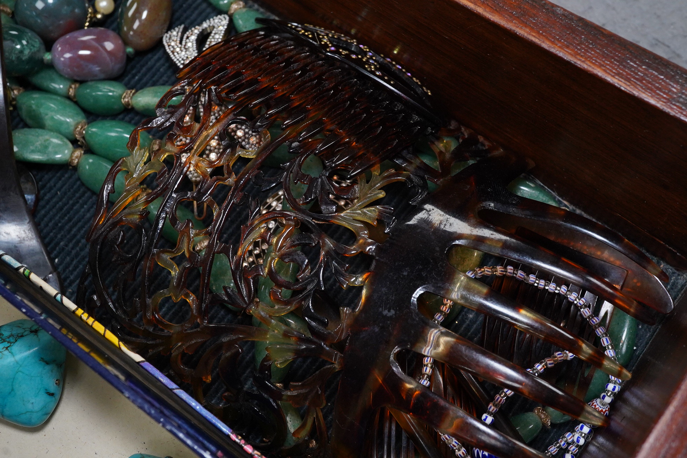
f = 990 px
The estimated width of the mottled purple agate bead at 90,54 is 2 centimeters.
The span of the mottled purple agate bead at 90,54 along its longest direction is 3 centimeters.
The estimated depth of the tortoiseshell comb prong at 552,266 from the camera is 28 centimeters.
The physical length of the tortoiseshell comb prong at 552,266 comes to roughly 6 centimeters.
